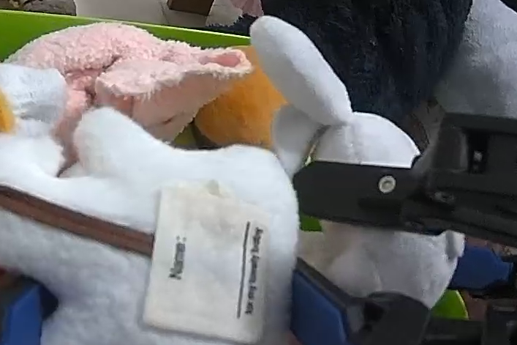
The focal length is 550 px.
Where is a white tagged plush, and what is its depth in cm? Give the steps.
Location: (210, 256)
Endpoints: (201, 335), (222, 188)
Apparent span = sqrt((222 - 201)**2 + (335 - 188)**2) = 148 px
Physical span ~ 3.7 cm
Distance = focal length * physical span / apparent span = 550 * 3.7 / 148 = 13.8 cm
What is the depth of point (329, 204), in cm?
17.8
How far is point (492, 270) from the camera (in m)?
0.220
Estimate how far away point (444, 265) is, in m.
0.181
